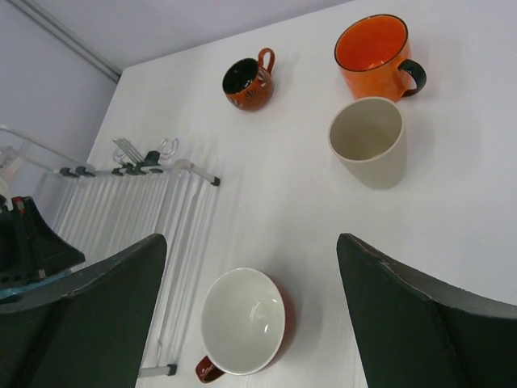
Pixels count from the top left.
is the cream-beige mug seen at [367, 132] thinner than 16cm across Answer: yes
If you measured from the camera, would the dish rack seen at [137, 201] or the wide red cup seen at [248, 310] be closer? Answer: wide red cup
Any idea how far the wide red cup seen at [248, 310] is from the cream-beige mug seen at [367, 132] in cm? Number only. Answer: 26.9
